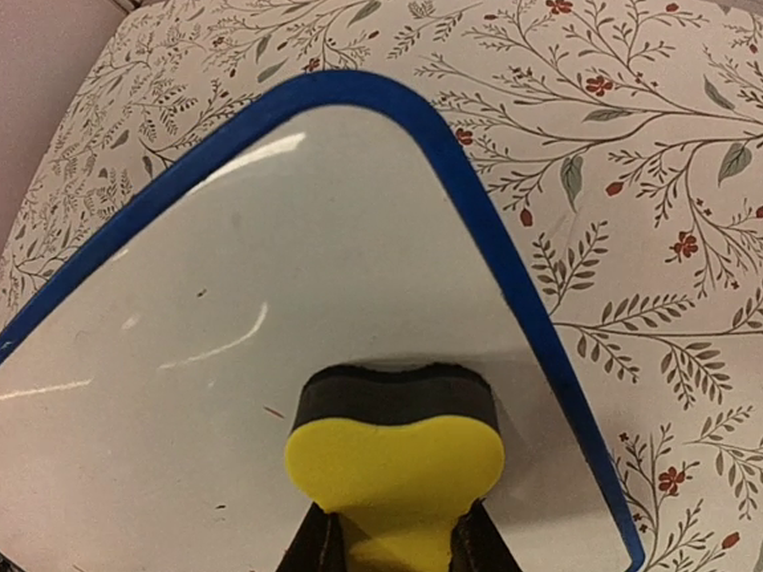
What distance separates the blue strip at x=372, y=92 from the camera? Don't use digits. -> six centimetres
Operator question: how far should I jog the arm left/right and up/down to center on the blue strip at x=372, y=92? Don't use digits. -> left by zero centimetres, up by eight centimetres
